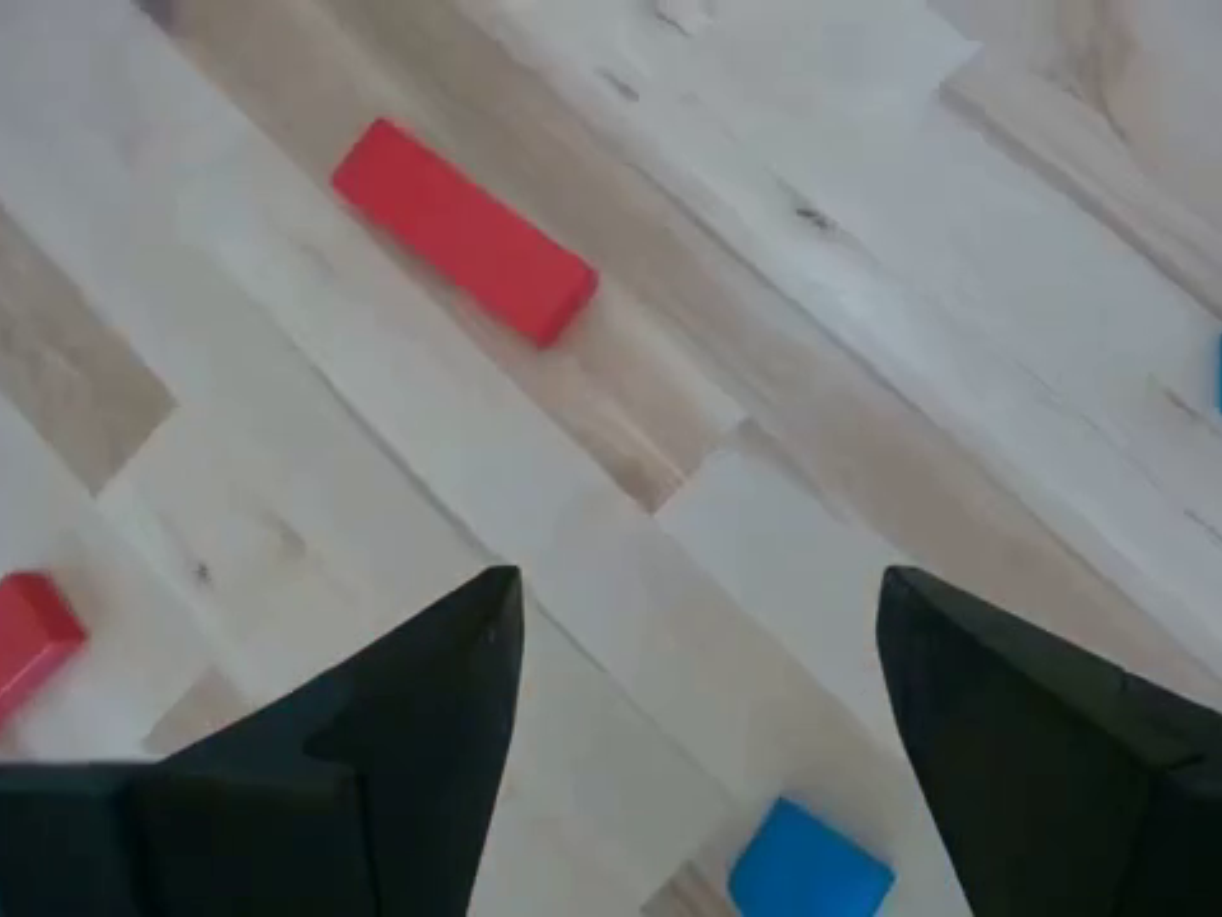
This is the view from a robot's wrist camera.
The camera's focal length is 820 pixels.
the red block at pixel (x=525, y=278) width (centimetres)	2.9
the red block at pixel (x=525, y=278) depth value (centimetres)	25.8
